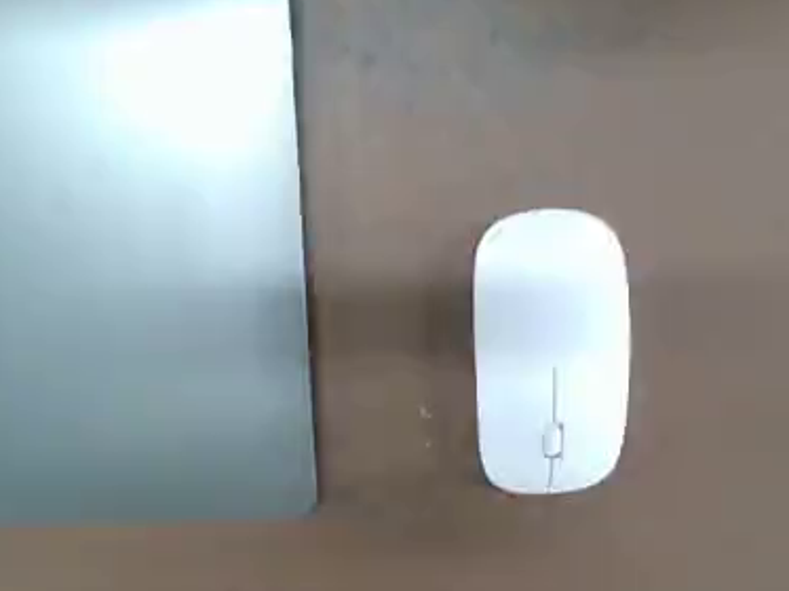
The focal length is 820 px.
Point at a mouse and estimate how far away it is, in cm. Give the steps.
Location: (549, 351)
Opposite edges: (552, 210), (552, 492)
Size in the image = 492 - 210 = 282 px
Real size ~ 11.1 cm
Depth = focal length * real size / size in the image = 820 * 11.1 / 282 = 32.3 cm
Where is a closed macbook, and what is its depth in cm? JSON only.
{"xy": [5, 229], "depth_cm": 30.2}
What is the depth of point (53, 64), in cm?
28.9
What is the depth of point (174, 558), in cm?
34.5
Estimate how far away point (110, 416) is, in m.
0.322
